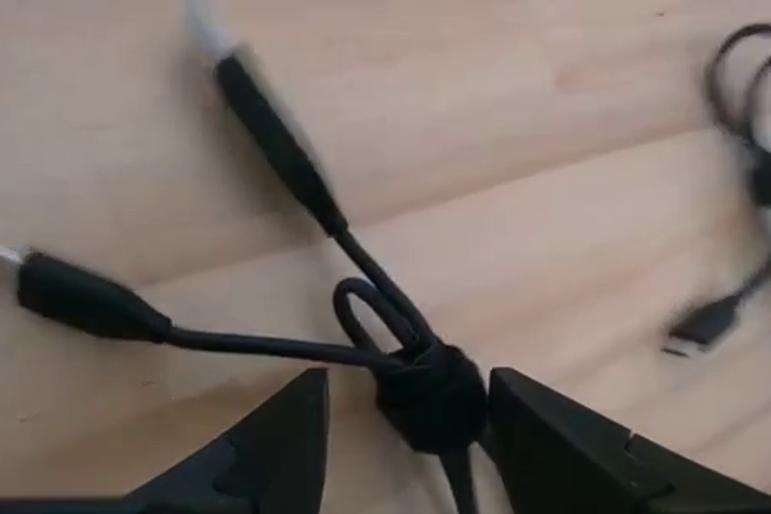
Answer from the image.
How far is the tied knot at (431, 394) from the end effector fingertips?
0.4 cm

